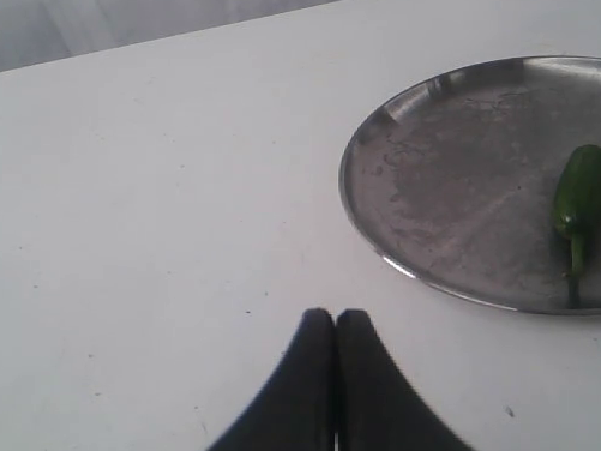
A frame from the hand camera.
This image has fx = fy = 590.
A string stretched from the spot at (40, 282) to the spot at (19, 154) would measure nineteen centimetres.
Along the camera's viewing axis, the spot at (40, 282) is thirty-eight centimetres out.
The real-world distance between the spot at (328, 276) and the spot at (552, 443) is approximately fourteen centimetres.
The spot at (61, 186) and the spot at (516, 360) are thirty-six centimetres apart.
